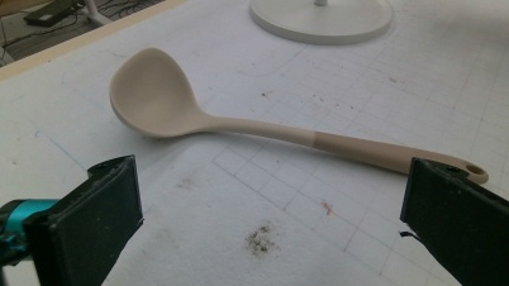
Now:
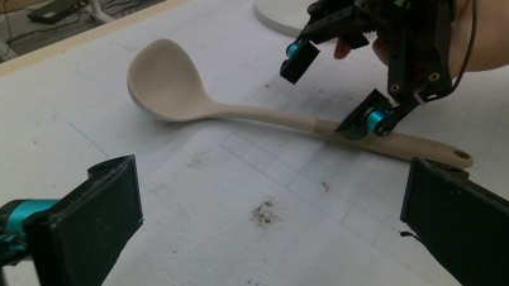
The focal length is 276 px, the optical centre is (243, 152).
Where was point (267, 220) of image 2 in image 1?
[263, 248]
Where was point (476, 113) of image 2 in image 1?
[488, 121]
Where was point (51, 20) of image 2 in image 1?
[47, 23]
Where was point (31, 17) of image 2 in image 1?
[27, 19]
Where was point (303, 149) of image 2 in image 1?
[302, 166]
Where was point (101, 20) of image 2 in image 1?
[98, 22]
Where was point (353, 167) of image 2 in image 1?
[357, 185]
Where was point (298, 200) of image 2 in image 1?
[297, 224]
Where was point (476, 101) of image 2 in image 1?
[487, 108]
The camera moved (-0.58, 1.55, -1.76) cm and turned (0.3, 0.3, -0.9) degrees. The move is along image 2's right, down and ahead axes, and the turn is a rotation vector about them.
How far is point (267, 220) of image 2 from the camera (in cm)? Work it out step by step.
Match in image 1: (263, 248)
Lens distortion: small
Without the rotation = (263, 248) rotated by (-0.3, -0.3, 0.9) degrees = (260, 250)
Shift in y = 250 - 220 = 30 px
Pixels from centre = 250 - 152 = 98 px
Depth = (focal length · move down - pixels from centre · move ahead) / shift = (276 · 1.55 - 98 · (-1.76)) / 30 = (427.8 - (-172.48)) / 30 = 600.28 / 30 = 20.0 cm
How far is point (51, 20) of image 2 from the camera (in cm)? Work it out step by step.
Match in image 1: (47, 23)
Lens distortion: small
Without the rotation = (47, 23) rotated by (-0.3, -0.3, 0.9) degrees = (47, 21)
Shift in x = 47 - 51 = -4 px, too small to triangulate
Estimated depth ≈ 177.8 cm
